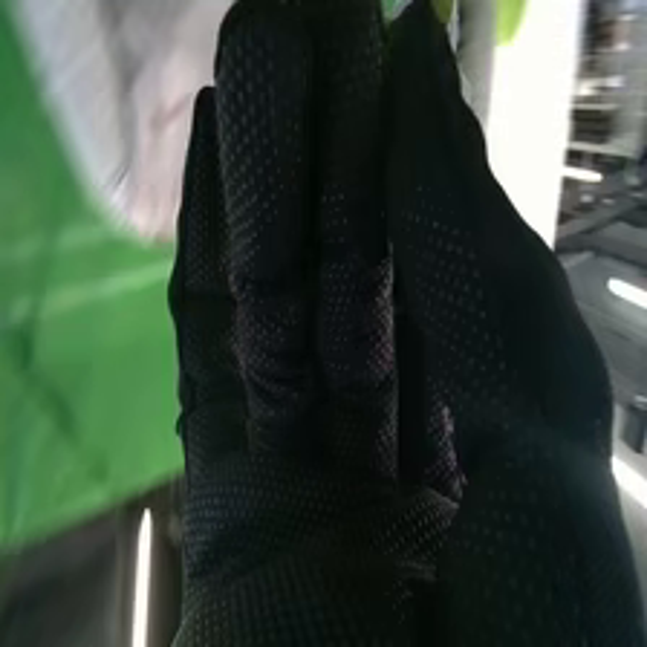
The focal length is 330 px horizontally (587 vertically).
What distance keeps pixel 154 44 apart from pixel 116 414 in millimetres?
963

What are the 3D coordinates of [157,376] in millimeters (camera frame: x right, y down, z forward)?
(-658, 122, 1266)

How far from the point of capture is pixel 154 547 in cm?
222.0

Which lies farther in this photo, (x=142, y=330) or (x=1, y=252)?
(x=142, y=330)

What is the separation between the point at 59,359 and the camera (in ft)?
3.63

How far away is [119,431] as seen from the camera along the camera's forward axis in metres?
1.24

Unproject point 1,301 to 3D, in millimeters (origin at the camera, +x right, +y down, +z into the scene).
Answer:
(-965, -33, 963)

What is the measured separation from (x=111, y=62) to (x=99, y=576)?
7.221ft

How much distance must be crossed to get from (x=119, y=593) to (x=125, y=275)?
1461 mm

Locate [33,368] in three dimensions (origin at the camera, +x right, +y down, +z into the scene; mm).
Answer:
(-972, 88, 1073)

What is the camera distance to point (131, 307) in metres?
1.19

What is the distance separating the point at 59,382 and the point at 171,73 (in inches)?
36.50

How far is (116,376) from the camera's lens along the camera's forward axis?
3.970ft

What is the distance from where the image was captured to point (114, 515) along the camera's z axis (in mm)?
2318

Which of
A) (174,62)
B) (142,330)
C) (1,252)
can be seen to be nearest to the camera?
(174,62)

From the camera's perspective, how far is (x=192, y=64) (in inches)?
22.72

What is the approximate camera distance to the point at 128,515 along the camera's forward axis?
7.633ft

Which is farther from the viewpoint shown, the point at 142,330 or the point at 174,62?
the point at 142,330

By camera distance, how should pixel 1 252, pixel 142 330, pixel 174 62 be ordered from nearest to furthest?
pixel 174 62, pixel 1 252, pixel 142 330

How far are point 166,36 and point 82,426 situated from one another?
1011 millimetres

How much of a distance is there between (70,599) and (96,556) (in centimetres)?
18.4

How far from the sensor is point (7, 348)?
1015mm
